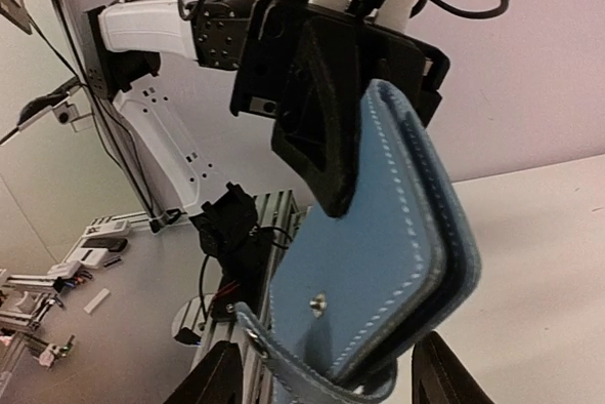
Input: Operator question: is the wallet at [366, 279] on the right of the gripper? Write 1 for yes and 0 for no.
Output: 1
